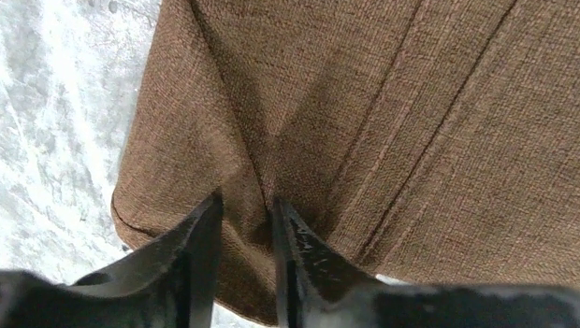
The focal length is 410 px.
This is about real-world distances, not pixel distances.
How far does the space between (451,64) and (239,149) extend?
2.66 inches

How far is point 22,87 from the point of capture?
0.471ft

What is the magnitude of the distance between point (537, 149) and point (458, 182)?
0.076 ft

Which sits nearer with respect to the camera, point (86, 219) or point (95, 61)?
point (95, 61)

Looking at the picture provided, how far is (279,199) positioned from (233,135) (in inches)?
1.05

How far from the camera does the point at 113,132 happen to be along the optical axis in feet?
0.490

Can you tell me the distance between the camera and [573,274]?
13.3 centimetres

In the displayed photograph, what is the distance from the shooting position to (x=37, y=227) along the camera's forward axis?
18.3 cm

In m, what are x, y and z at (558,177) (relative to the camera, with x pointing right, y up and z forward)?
(0.078, -0.004, 0.123)

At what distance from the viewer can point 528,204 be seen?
0.418 feet

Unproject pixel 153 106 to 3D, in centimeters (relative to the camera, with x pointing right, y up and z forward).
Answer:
(-4.3, 1.8, 12.6)

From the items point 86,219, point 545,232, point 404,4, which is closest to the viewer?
point 404,4

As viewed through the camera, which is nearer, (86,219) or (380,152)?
(380,152)

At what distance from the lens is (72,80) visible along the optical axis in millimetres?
140

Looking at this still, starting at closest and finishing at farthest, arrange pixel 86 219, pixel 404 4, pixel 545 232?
pixel 404 4 < pixel 545 232 < pixel 86 219

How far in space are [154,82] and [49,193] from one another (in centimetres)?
9.0

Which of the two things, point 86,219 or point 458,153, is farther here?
point 86,219

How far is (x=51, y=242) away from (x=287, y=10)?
0.523ft

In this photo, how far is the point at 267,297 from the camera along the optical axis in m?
0.158

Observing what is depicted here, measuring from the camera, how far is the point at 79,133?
0.152m

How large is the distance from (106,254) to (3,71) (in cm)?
9.2

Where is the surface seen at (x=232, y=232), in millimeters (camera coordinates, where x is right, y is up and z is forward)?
(-21, -25, 146)

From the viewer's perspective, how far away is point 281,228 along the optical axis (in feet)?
0.375
